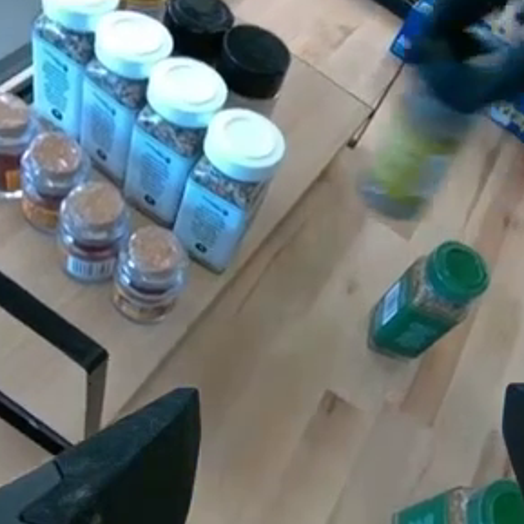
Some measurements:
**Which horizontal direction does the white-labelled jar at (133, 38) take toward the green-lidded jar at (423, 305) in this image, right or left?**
right

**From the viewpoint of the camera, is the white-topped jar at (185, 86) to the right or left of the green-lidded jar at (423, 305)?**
left

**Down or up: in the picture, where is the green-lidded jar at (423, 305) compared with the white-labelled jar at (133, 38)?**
down

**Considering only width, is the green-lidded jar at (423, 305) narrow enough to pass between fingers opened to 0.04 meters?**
no

